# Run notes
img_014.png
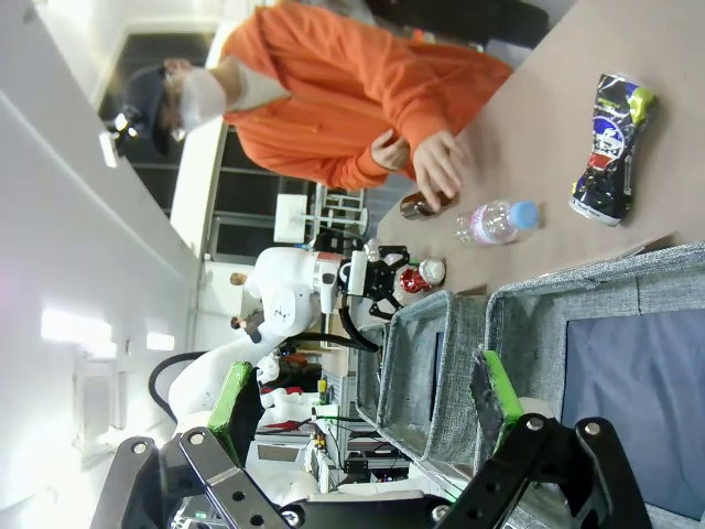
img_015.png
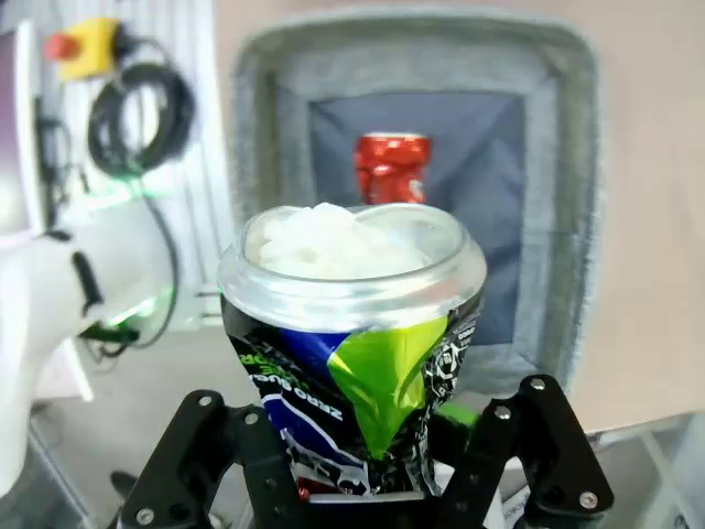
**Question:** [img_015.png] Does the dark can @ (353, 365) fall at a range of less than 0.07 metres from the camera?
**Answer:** nope

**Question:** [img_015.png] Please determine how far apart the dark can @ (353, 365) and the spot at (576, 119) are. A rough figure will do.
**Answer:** 0.23 metres

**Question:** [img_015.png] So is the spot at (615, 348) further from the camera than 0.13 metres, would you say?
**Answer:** yep

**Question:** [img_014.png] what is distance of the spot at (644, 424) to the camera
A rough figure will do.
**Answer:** 0.25 metres

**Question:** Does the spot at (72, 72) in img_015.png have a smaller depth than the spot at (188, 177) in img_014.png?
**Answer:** yep

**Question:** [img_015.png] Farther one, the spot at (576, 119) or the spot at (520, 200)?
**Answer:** the spot at (520, 200)

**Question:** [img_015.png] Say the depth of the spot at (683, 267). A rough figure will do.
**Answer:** 0.28 metres

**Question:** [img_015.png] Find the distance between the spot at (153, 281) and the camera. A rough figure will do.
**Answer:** 0.46 metres

